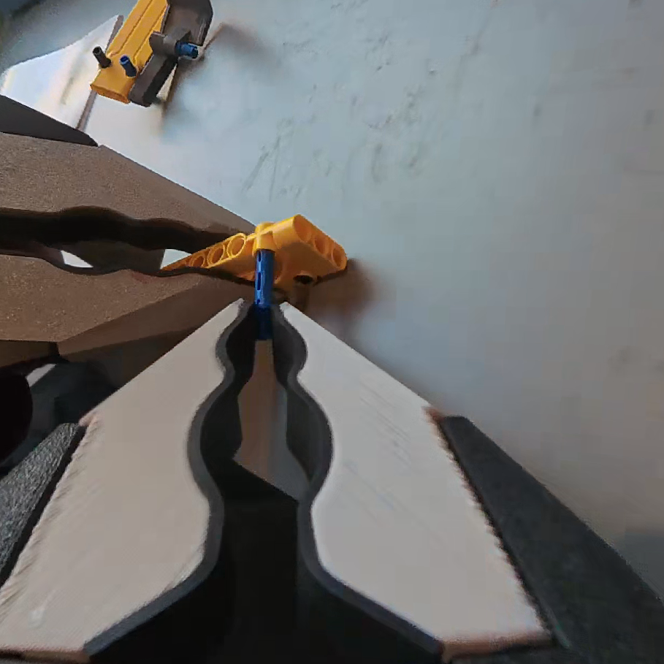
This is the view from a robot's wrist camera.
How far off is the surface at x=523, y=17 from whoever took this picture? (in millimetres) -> 162 mm
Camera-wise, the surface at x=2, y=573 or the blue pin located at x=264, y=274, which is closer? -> the surface at x=2, y=573
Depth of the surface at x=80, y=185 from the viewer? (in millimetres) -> 162 mm
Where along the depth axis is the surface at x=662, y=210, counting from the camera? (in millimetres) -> 122 mm
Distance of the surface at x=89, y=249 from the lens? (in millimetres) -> 191 mm
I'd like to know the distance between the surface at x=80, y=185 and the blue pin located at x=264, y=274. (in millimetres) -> 61 mm
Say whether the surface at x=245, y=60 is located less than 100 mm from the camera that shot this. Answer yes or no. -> no
